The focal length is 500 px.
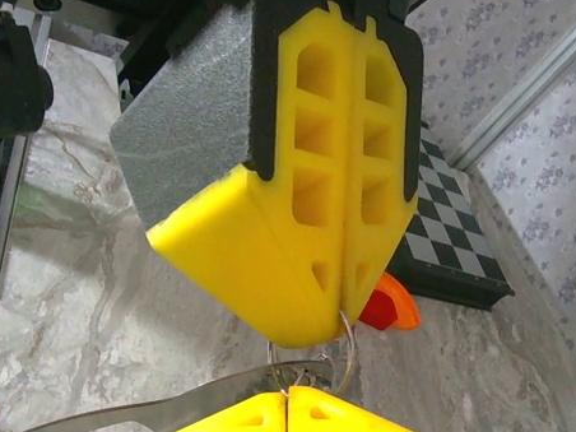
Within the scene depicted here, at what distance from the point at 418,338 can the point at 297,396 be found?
496mm

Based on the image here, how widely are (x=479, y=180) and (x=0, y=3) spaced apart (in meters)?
0.915

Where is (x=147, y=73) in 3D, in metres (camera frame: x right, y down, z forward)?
(-0.036, -0.036, 0.126)

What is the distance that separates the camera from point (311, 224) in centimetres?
9.5

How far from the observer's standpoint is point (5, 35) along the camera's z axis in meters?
0.320

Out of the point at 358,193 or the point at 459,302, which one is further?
the point at 459,302

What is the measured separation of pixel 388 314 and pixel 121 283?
27.3 centimetres

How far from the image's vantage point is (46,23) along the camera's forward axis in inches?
23.48

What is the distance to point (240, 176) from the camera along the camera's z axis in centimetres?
8.2

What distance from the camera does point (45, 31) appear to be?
584 millimetres

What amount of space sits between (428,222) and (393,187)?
55.9 centimetres

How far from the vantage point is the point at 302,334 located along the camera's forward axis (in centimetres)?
9.8

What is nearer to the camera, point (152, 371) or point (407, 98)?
point (407, 98)

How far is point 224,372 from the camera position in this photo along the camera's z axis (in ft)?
1.329

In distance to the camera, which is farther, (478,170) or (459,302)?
(478,170)

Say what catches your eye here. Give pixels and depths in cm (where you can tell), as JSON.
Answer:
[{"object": "orange-red block", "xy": [390, 305], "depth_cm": 53.1}, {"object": "black-and-white checkerboard", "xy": [444, 254], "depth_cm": 60.9}, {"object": "keyring", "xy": [351, 353]}]

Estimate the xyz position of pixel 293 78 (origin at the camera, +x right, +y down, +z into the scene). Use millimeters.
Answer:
(1, -24, 87)

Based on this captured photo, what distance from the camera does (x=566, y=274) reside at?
2.473 feet
